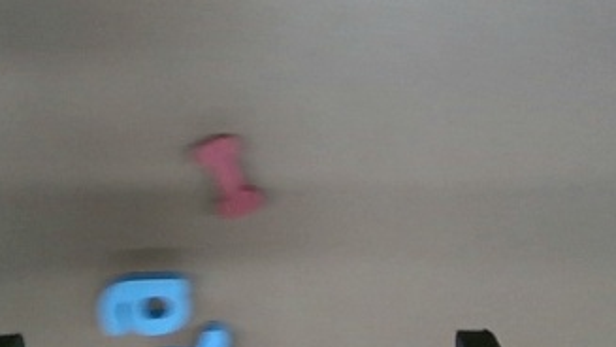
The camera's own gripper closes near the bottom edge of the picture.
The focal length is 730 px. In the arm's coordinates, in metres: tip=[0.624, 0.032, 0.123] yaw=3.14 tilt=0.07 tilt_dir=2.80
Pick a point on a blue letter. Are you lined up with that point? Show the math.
Blue letter: pixel (142, 302)
Spot straight below the gripper: (239, 188)
Gap right in the image: about -0.040 m
Gap up in the image: about -0.047 m
Image right, in the arm's axes = (cos(yaw), sin(yaw)) = (cos(3.14), sin(3.14)) = (-1.000, 0.002)
Image up, in the arm's axes = (-sin(yaw), cos(yaw)) = (-0.002, -1.000)
Move = gap right * image right + gap up * image up = -0.040 * (-1.000, 0.002) + (-0.047) * (-0.002, -1.000) = (0.040, 0.047) m
Target = tip + move = (0.624, 0.032) + (0.040, 0.047) = (0.664, 0.079) m
Distance to move = sqrt(0.040^2 + 0.047^2) = 0.062 m
Lined up (within 0.02 m)? 0.062 >= 0.02, so no
